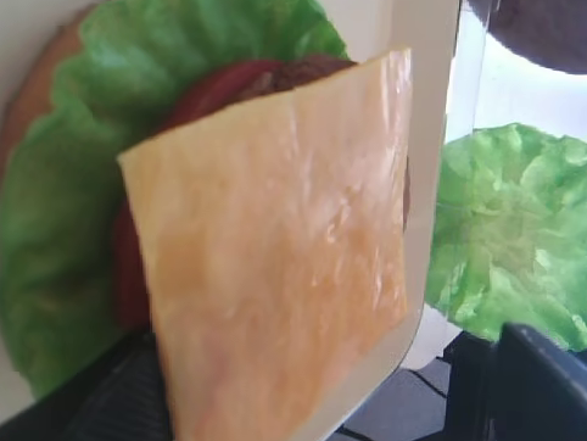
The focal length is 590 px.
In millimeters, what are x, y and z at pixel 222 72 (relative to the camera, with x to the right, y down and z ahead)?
(-16, -33, 133)

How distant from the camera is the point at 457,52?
233 mm

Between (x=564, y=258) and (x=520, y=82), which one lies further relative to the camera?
(x=520, y=82)

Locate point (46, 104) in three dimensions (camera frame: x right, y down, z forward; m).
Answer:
(-0.044, -0.021, 0.112)

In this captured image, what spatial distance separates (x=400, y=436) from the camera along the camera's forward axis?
1.681 feet

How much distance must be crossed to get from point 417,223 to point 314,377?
0.131m

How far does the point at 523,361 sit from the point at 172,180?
67 millimetres

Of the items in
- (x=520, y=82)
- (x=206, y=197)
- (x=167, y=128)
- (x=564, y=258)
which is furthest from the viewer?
(x=520, y=82)

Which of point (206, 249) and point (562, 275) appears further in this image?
point (562, 275)

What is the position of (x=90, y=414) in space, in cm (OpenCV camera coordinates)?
(-2.8, 2.7, 8.5)

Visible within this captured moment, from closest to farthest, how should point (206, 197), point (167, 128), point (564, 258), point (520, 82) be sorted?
point (206, 197) → point (167, 128) → point (564, 258) → point (520, 82)

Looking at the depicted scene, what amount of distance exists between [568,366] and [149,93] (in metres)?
0.095

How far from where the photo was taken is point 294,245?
125 mm

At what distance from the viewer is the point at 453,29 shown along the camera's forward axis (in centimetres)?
22.4

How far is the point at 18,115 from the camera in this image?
0.119 meters

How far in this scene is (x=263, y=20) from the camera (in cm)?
14.5

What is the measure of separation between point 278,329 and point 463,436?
1.369 feet

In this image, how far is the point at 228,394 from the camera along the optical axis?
4.66 inches

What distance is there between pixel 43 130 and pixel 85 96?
0.010 meters

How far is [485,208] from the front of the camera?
0.958ft

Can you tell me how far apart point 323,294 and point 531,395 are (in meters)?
0.052

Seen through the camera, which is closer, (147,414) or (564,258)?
(147,414)

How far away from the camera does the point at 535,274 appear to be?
29.1 cm
